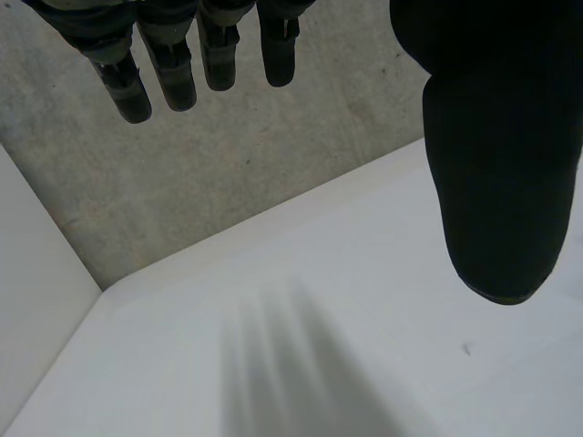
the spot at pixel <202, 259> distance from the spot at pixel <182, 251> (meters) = 0.104
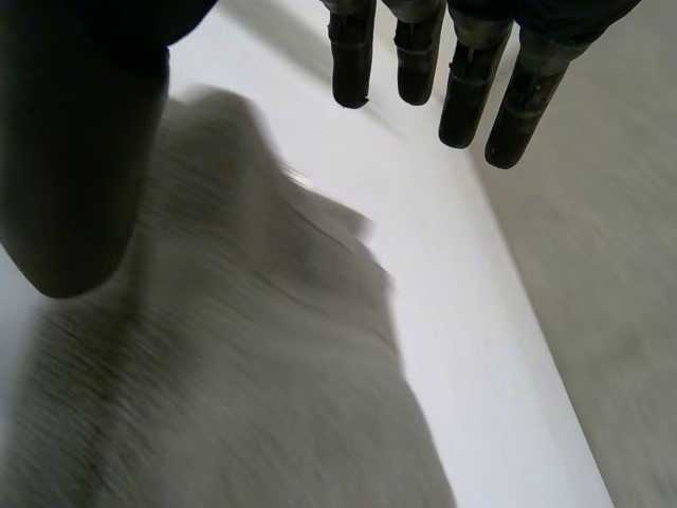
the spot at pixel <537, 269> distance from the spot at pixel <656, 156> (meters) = 0.247
